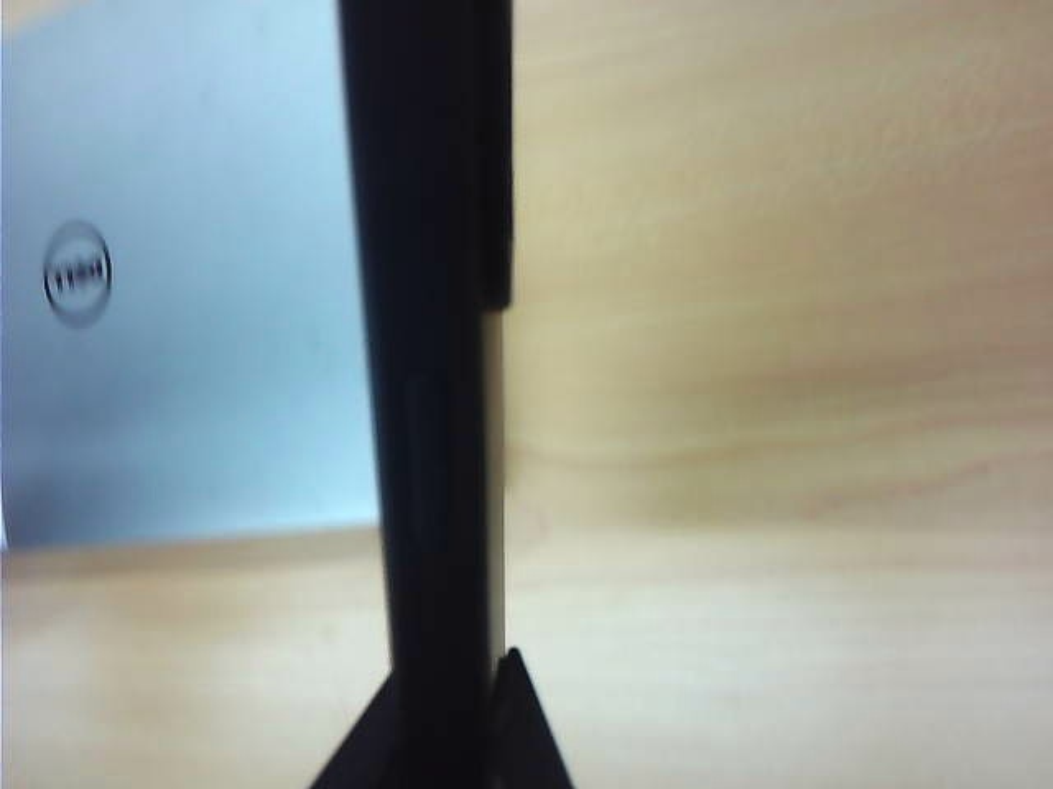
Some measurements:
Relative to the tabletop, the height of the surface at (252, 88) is 1.9 centimetres.
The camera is 23.2 centimetres above the tabletop.
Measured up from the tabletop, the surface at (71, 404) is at 1.9 centimetres.
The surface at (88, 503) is 1.9 centimetres above the tabletop.
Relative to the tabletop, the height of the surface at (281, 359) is 1.9 centimetres.
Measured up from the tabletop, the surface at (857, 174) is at 0.0 centimetres.
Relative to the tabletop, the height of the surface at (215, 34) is 1.8 centimetres.
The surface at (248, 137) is 1.9 centimetres above the tabletop.
